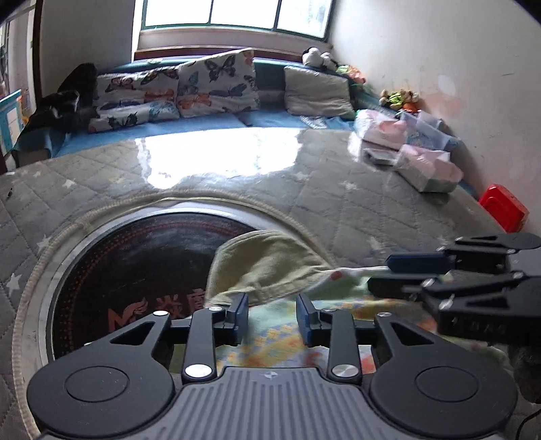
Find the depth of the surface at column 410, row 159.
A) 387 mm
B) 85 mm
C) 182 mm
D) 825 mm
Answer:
A) 387 mm
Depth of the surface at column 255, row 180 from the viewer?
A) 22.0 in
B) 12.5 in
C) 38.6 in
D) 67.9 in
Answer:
B) 12.5 in
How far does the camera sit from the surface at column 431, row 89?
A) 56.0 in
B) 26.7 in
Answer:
A) 56.0 in
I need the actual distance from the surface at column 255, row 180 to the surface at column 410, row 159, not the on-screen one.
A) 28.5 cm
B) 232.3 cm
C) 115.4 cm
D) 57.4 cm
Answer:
A) 28.5 cm
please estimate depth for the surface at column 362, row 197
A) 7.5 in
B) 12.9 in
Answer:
B) 12.9 in
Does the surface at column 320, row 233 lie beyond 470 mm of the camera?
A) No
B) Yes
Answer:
A) No
